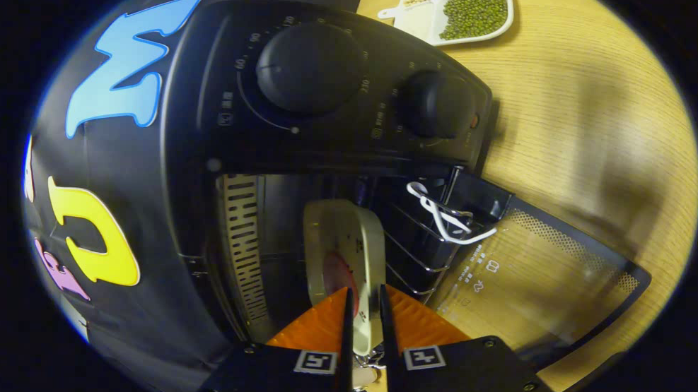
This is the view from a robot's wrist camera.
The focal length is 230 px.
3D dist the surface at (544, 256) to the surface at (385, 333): 0.12 m
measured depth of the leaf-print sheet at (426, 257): No leaf-print sheet in this image
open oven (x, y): (330, 121)
